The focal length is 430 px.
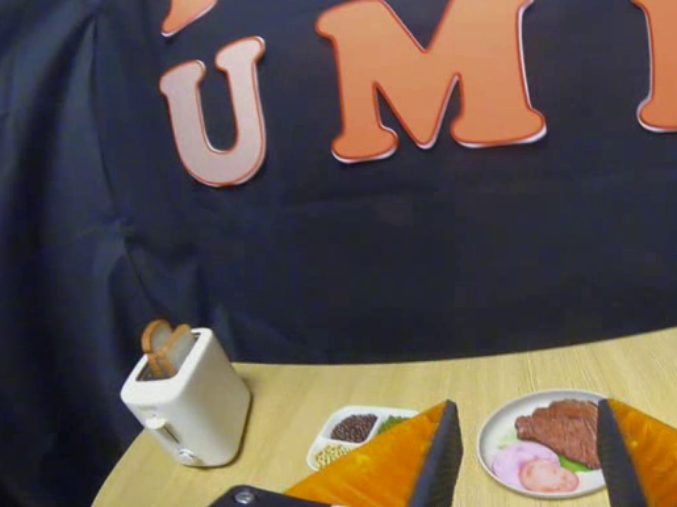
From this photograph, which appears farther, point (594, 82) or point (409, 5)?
point (409, 5)

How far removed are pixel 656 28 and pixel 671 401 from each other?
63.5 centimetres

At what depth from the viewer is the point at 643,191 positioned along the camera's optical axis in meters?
0.529

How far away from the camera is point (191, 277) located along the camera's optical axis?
1031 mm

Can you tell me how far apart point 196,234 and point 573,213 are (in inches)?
30.63

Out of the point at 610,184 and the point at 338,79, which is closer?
the point at 610,184

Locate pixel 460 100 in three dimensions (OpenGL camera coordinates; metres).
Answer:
(0.167, 0.262, -0.587)

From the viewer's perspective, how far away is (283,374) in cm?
84.5

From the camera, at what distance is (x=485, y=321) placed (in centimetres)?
74.0

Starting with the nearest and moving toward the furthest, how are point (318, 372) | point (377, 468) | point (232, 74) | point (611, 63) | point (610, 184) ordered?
1. point (377, 468)
2. point (611, 63)
3. point (610, 184)
4. point (232, 74)
5. point (318, 372)

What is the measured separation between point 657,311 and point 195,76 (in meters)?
1.030

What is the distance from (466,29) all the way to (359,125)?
23.9cm

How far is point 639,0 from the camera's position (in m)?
0.407

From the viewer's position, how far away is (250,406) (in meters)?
0.754

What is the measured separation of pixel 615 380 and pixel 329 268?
54.8 cm

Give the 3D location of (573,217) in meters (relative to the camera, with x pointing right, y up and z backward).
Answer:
(0.362, 0.064, -0.595)

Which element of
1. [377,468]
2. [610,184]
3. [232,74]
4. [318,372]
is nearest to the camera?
[377,468]

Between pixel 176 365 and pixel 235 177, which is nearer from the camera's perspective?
pixel 176 365

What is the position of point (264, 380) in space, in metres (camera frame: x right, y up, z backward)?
(-0.169, -0.284, -0.841)

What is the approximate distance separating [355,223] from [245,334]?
0.477 m

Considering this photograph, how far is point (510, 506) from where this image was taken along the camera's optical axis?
1.259 ft

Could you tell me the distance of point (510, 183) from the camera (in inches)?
24.14

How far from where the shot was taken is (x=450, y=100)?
0.595m
